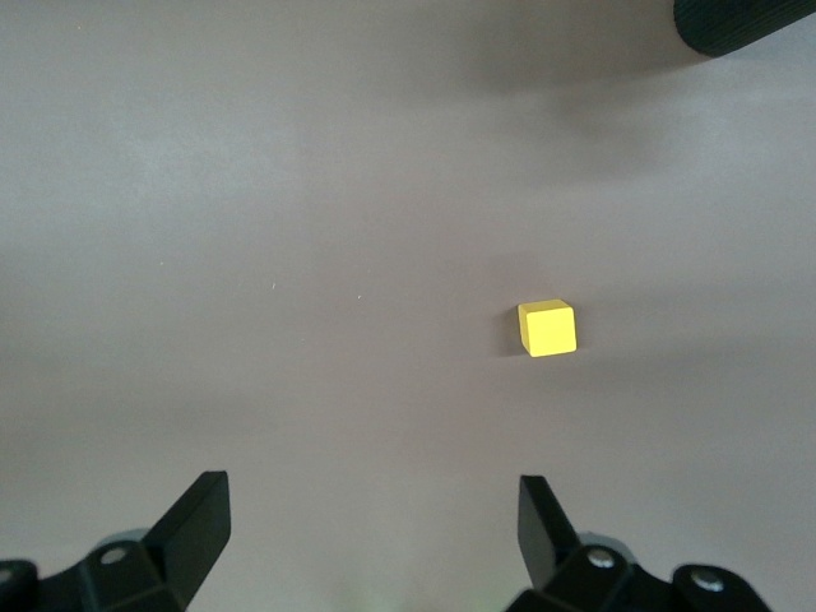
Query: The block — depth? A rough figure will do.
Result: Looks like 52 cm.
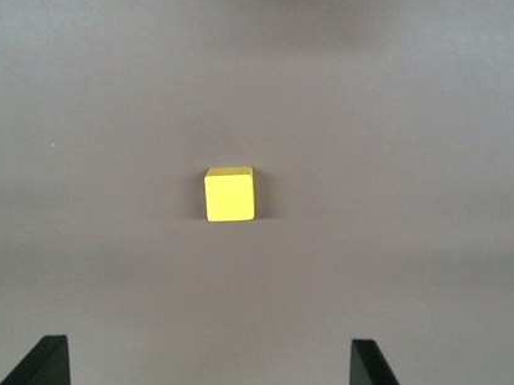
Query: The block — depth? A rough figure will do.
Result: Looks like 51 cm.
